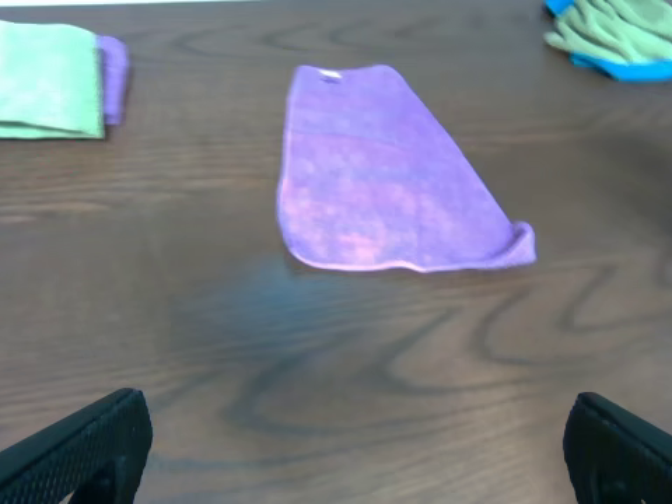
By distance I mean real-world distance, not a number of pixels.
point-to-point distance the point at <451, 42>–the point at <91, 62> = 475 millimetres.
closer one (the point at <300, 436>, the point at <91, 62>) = The point at <300, 436>.
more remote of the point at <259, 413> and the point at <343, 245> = The point at <343, 245>.
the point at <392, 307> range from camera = 407 millimetres.
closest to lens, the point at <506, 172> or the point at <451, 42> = The point at <506, 172>.
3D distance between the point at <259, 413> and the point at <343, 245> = 167 millimetres.
